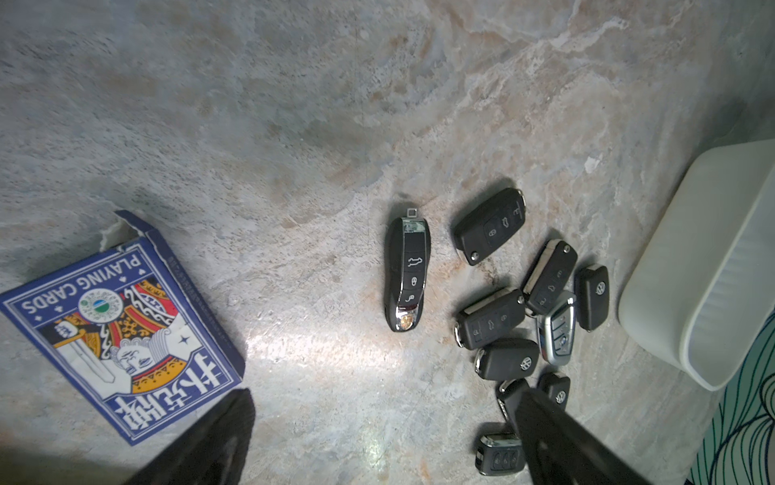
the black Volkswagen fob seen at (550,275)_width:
0.03 meters
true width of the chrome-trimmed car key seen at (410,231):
0.03 meters
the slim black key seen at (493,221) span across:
0.03 meters
